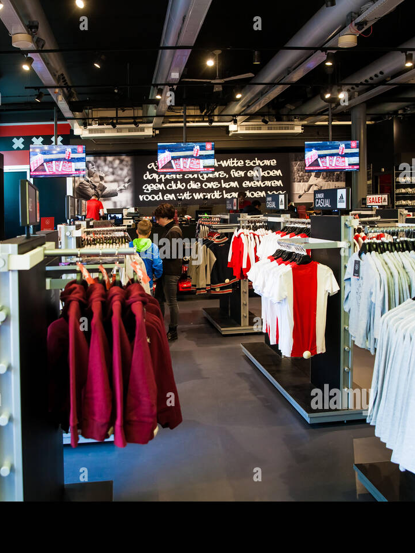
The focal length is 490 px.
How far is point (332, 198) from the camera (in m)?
4.28
